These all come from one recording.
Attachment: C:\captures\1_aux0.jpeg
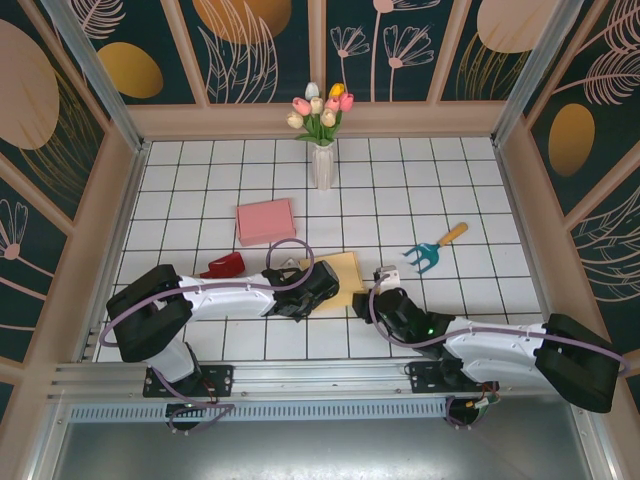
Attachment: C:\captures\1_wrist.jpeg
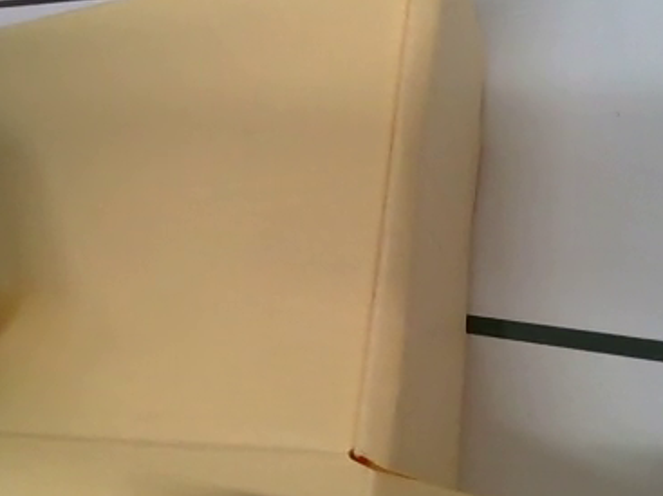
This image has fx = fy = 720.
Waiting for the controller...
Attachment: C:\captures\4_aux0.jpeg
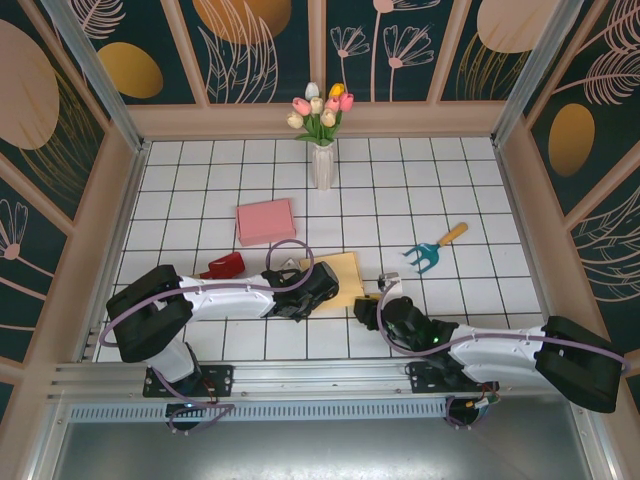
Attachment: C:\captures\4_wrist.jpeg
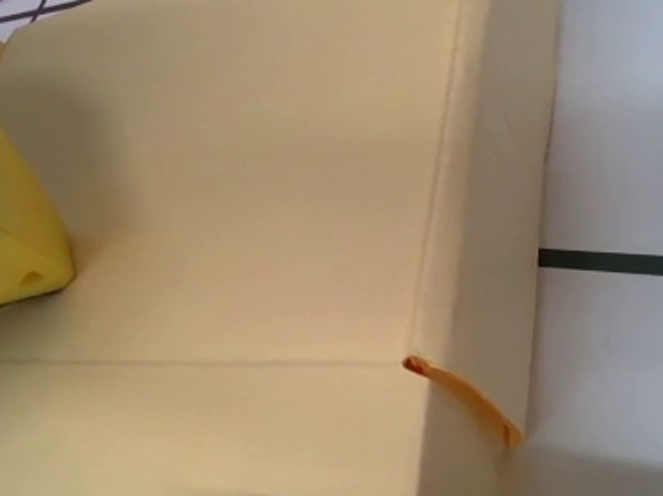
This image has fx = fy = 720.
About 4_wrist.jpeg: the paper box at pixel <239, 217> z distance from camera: 12.2 cm
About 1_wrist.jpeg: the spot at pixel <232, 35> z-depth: 14.7 cm
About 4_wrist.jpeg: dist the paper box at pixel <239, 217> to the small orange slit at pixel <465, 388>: 4.8 cm
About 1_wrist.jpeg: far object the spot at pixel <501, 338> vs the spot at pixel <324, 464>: the spot at pixel <501, 338>
